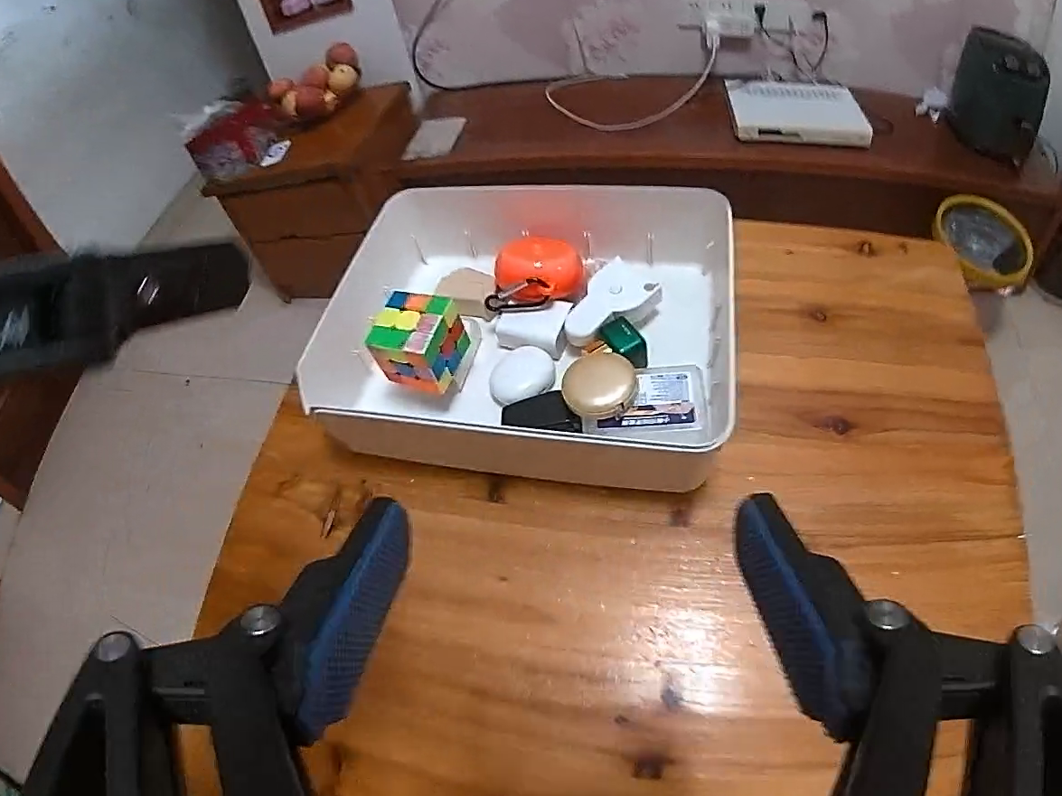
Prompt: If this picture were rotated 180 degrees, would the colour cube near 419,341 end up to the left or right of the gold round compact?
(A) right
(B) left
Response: A

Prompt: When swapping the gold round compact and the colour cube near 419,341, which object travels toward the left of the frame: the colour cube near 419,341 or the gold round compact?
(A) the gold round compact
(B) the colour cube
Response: A

